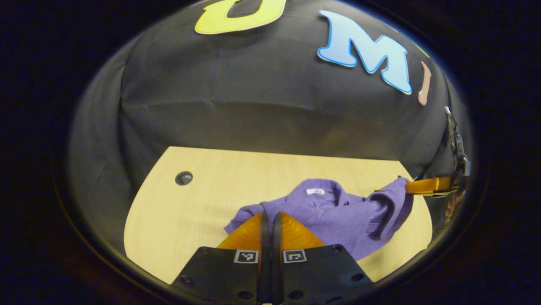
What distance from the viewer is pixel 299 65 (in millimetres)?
295

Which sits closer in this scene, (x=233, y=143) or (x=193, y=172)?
(x=193, y=172)

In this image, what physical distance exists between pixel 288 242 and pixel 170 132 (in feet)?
1.852

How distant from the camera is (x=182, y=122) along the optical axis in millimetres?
402

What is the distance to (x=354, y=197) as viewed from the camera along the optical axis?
0.324 m

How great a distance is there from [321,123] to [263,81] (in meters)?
0.236

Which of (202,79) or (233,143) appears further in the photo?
(233,143)

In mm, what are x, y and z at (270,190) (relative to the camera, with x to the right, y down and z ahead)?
(-1, 106, 349)

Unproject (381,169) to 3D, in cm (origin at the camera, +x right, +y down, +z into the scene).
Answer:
(51.9, 7.4, 47.7)

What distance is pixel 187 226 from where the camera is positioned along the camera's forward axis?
0.225 meters

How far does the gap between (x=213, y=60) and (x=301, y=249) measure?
480 mm

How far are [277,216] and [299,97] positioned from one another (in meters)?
0.354

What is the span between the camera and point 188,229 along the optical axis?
0.719 ft

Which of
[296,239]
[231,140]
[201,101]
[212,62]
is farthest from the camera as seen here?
[231,140]

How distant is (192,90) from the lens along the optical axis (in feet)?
1.108

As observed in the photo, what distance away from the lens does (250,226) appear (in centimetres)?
11.1

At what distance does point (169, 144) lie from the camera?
0.460 metres
